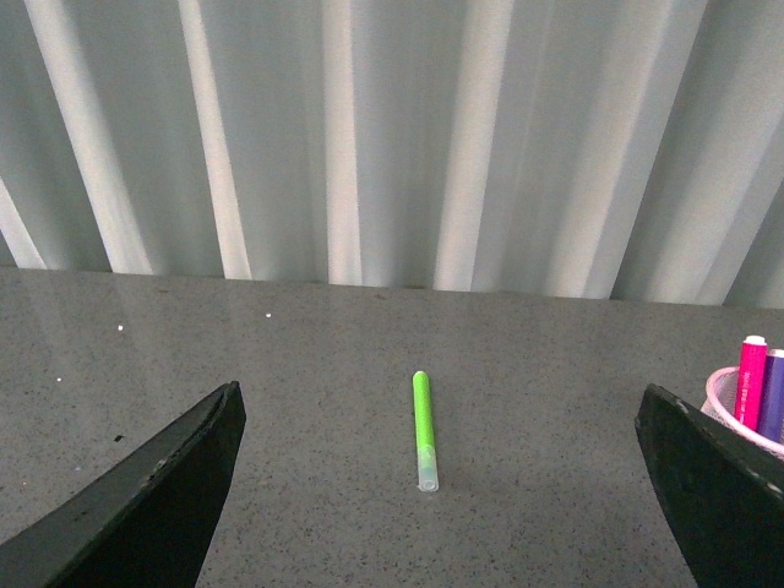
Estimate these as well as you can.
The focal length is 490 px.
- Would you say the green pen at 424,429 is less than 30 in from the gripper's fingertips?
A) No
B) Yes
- B
